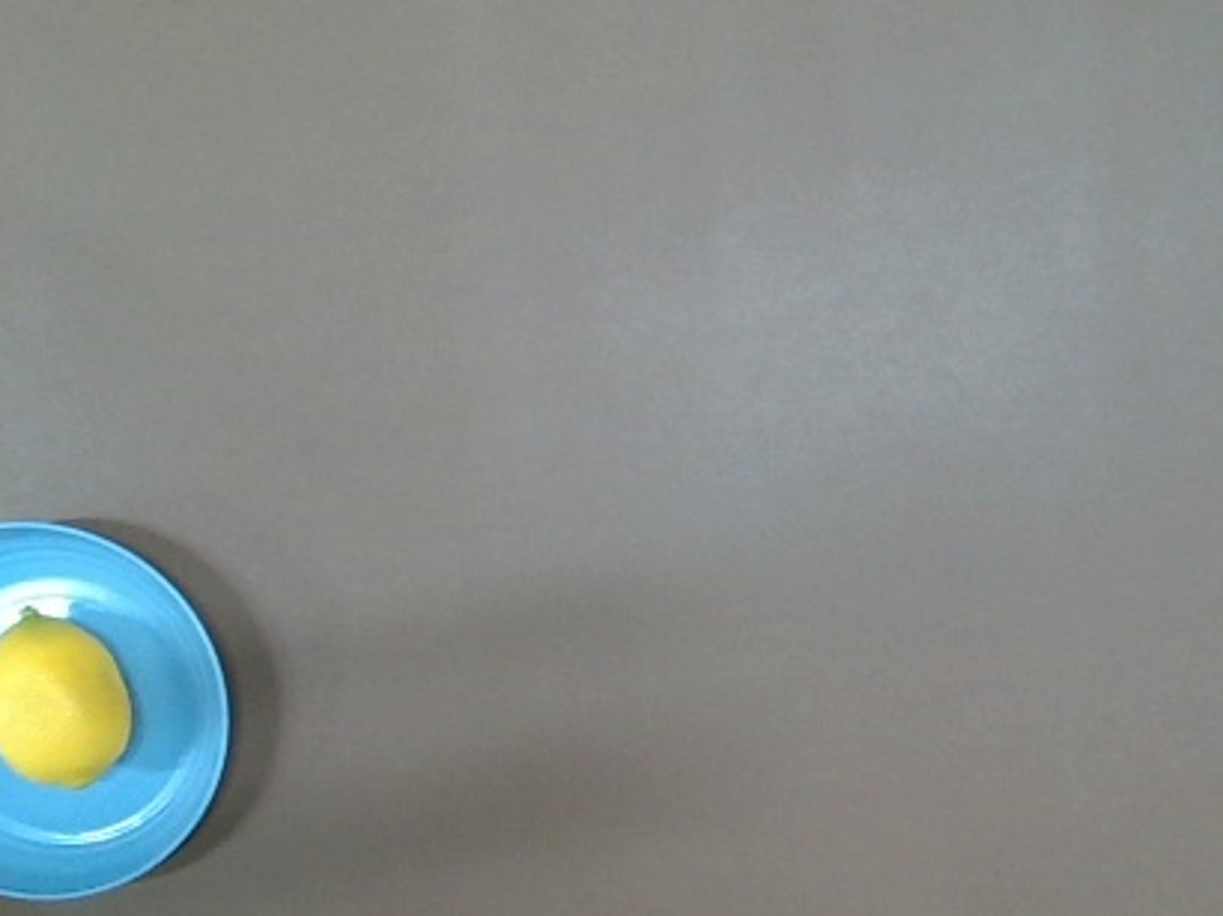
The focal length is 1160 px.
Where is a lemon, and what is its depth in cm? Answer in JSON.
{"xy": [52, 696], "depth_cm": 55.0}
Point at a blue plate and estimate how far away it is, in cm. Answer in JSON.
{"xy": [162, 756], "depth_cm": 60.5}
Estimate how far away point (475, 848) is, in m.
0.62
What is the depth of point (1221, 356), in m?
0.60
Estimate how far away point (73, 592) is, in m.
0.60
